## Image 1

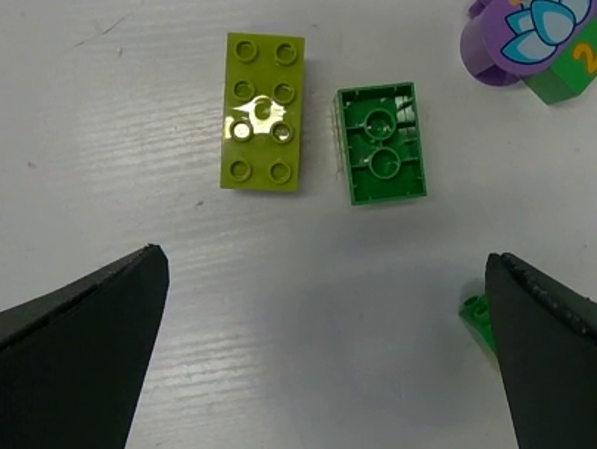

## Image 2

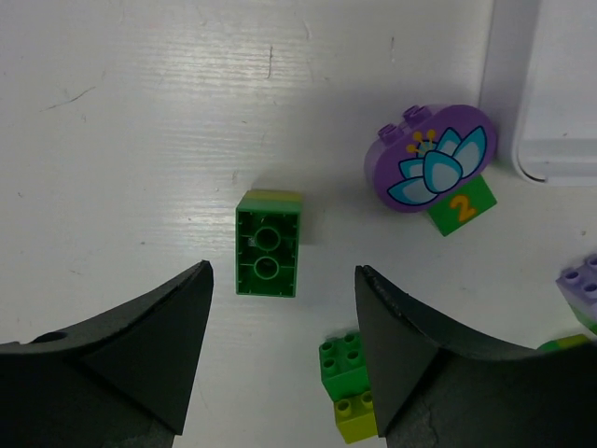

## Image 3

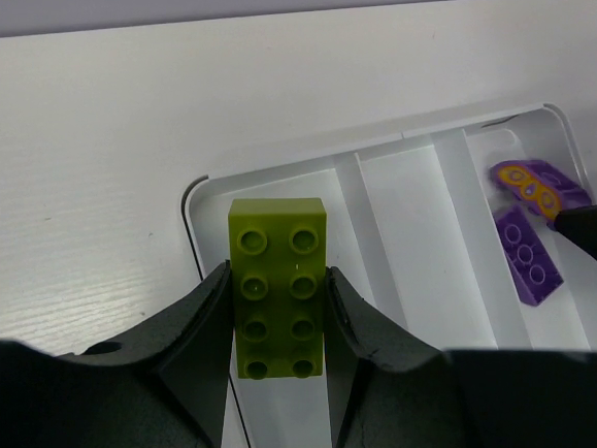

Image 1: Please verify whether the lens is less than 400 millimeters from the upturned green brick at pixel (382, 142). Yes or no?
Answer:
Yes
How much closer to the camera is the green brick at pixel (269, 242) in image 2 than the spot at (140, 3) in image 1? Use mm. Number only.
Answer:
82
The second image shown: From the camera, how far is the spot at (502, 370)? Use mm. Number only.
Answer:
44
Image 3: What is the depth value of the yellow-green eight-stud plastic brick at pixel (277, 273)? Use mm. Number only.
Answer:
134
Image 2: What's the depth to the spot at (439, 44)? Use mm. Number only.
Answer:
189
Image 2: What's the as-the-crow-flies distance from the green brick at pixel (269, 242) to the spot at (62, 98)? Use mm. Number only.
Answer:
143
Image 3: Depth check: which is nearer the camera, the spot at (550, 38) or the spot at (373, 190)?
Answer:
spot at (373, 190)
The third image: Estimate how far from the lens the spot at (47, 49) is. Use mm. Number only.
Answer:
231
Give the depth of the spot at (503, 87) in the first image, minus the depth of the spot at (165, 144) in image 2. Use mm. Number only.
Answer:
64
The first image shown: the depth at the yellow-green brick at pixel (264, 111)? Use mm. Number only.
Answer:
234
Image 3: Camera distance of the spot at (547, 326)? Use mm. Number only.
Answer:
295
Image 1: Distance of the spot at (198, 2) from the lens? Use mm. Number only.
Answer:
269
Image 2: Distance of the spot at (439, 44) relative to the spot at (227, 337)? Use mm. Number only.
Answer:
220
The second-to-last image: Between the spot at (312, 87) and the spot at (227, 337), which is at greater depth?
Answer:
spot at (227, 337)
